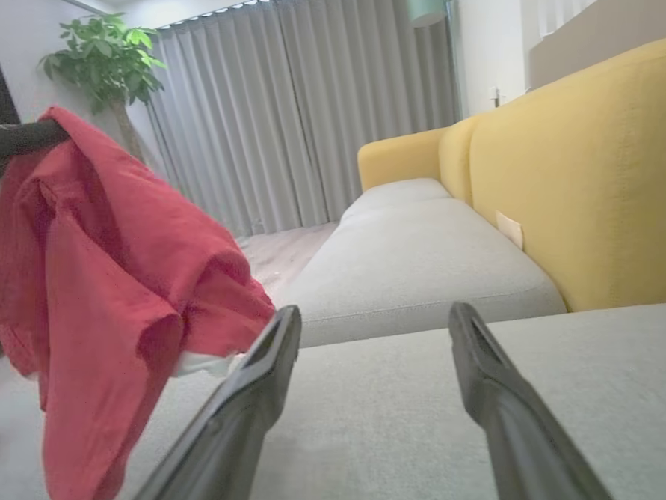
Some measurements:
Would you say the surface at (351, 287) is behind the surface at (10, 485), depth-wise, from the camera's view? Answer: Yep
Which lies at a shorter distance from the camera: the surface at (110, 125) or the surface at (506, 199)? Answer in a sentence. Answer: Between the surface at (110, 125) and the surface at (506, 199), the one more in the foreground is the surface at (506, 199).
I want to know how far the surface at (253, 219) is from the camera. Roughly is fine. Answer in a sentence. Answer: The camera is separated from the surface at (253, 219) by 164 in.
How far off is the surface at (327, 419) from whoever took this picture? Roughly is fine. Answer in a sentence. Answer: The depth at the surface at (327, 419) is 12 in.
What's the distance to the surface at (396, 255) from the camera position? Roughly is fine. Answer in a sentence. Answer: From the lens, the surface at (396, 255) is about 32 in away.
